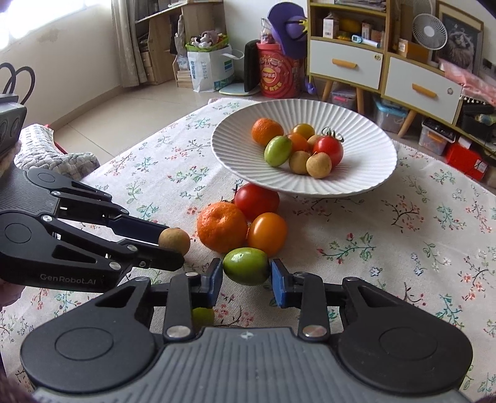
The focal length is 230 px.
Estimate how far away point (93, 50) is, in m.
1.340
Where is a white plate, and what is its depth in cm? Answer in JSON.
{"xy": [369, 160], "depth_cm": 21.8}
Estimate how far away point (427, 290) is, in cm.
14.1
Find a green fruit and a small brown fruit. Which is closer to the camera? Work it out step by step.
Green fruit: at (245, 265), depth: about 13.4 cm
Small brown fruit: at (319, 164), depth: about 20.5 cm
Comparison: 13.4 < 20.5
Closer: green fruit
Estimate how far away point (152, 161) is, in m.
0.300
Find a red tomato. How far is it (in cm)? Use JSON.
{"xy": [328, 144], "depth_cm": 21.8}
